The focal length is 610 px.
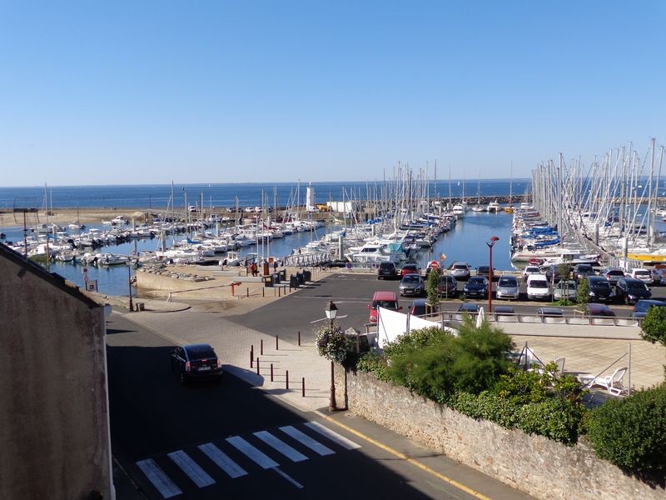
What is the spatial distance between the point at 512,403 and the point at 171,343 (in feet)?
57.8

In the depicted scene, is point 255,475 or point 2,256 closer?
point 2,256

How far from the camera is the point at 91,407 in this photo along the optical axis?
1166cm

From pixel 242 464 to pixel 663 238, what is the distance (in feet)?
229

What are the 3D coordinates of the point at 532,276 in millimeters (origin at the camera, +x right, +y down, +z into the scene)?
(11731, 1543, 35844)

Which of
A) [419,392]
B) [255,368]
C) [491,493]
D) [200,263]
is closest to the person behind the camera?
[491,493]

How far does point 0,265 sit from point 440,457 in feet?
34.6

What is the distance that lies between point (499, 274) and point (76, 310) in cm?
3644

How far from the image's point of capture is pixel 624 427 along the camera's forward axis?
1084cm

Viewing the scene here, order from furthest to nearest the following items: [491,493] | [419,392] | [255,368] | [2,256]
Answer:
[255,368]
[419,392]
[491,493]
[2,256]

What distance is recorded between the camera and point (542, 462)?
1259 centimetres

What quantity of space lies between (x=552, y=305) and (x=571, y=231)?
51.3m

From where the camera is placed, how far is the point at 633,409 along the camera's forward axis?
36.0 ft

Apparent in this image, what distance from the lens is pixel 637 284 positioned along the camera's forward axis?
33125 mm

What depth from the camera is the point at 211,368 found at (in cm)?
2058

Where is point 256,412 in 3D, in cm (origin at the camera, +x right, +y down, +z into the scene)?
(-227, 484, 1812)

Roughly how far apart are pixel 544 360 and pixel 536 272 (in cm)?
2574

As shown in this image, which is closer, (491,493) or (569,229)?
(491,493)

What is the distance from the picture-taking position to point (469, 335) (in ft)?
48.8

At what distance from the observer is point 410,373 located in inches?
612

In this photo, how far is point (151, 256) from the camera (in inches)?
3012

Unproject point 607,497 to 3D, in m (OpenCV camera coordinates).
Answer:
(5.13, 4.62, 11.40)

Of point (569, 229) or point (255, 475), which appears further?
point (569, 229)
